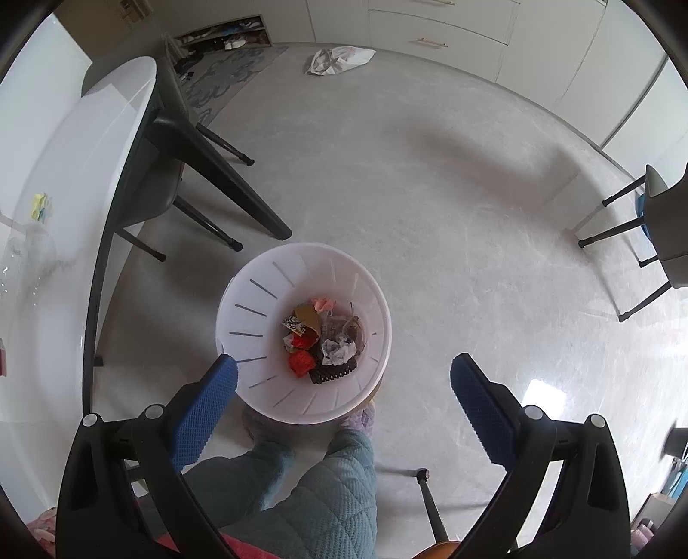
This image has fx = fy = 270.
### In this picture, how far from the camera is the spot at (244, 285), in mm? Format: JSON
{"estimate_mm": 390}

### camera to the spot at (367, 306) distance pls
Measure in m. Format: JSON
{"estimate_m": 0.440}

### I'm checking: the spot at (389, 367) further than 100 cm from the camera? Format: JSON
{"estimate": false}

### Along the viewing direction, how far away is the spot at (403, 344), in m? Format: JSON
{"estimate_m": 0.834}

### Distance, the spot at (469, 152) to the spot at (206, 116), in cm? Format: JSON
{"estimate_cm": 147.0}

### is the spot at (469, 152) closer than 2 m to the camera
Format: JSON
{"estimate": true}

